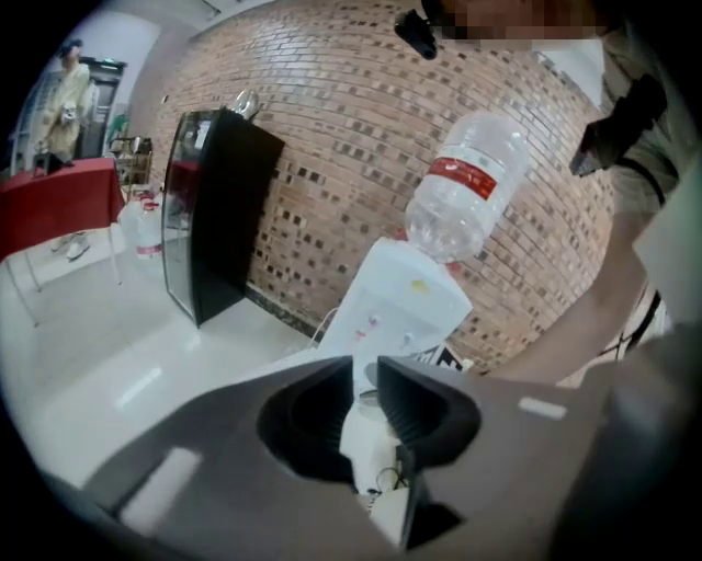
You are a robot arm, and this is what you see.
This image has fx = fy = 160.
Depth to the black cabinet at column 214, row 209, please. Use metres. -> 0.536
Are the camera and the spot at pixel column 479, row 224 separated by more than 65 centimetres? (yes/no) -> no
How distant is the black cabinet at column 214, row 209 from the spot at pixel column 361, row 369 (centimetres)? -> 86.4
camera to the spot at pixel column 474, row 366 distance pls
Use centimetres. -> 91.7
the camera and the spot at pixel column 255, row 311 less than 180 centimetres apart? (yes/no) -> yes
